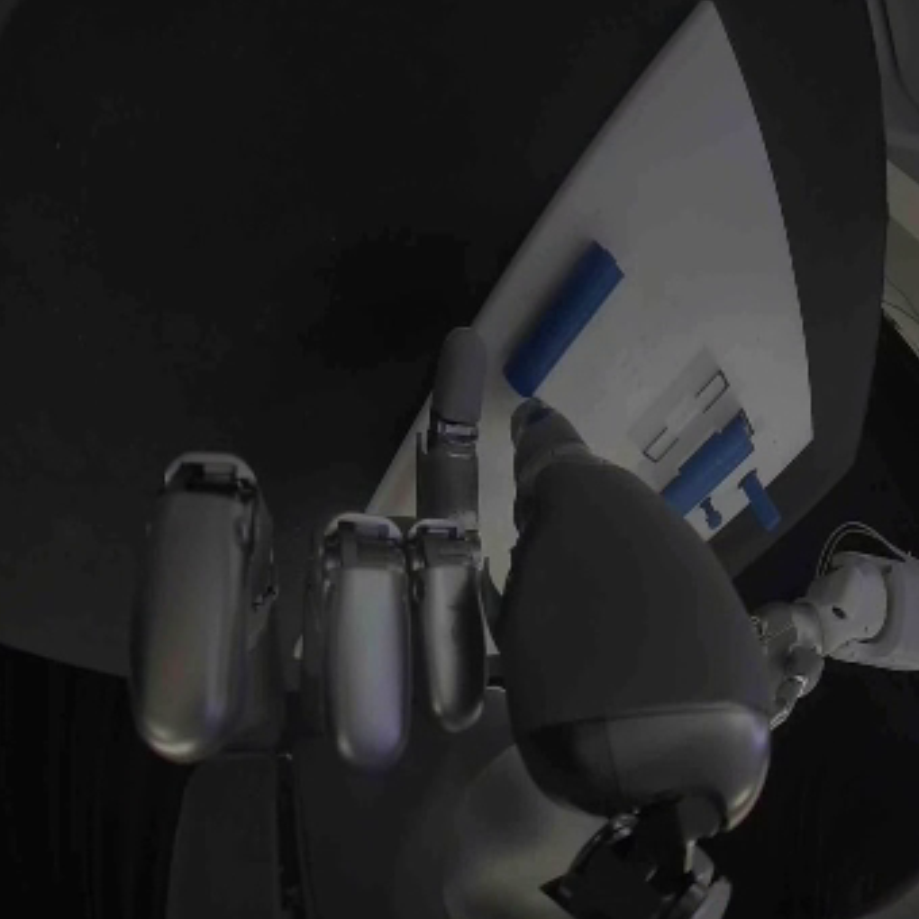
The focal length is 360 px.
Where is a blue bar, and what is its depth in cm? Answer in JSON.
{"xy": [563, 314], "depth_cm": 11.7}
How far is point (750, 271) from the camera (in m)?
0.14
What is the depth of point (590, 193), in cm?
10.2
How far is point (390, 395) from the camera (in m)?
0.14
